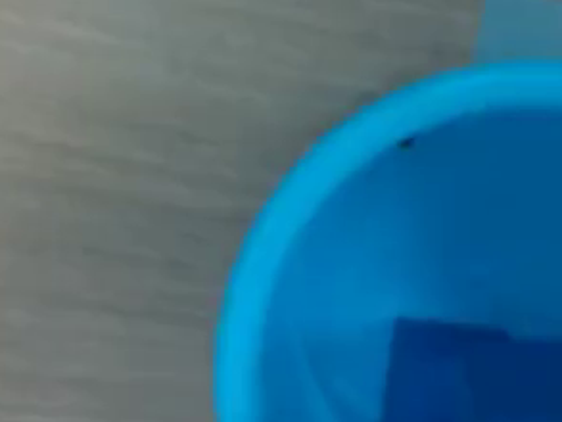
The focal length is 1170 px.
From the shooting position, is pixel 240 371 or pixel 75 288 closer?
pixel 240 371

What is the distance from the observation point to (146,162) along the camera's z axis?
0.257 m

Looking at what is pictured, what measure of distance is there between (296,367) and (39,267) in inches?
2.62

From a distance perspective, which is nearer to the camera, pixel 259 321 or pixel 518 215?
pixel 259 321

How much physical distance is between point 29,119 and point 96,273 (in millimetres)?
37

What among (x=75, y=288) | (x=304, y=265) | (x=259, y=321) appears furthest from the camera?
(x=75, y=288)

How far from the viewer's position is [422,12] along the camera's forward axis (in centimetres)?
24.7

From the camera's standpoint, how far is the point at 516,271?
251mm

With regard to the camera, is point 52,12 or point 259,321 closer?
point 259,321

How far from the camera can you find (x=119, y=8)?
25.0 cm

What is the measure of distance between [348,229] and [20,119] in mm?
75

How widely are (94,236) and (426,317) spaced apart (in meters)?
0.075

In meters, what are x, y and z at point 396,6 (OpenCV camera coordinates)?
(0.024, -0.044, 0.247)

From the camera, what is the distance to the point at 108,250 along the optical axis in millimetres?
262

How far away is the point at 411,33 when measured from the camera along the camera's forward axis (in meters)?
0.248

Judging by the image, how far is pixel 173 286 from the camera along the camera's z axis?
26.3cm

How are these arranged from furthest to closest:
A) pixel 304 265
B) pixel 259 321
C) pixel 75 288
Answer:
pixel 75 288, pixel 304 265, pixel 259 321

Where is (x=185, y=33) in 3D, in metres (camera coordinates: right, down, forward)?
(-0.021, -0.038, 0.250)

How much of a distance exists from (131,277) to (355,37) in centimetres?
7.3

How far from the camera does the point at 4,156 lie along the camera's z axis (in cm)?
25.8

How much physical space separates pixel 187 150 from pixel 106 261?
0.031 m

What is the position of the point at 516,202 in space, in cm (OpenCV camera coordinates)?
(5.0, -0.2, 24.7)

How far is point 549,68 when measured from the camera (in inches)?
7.14
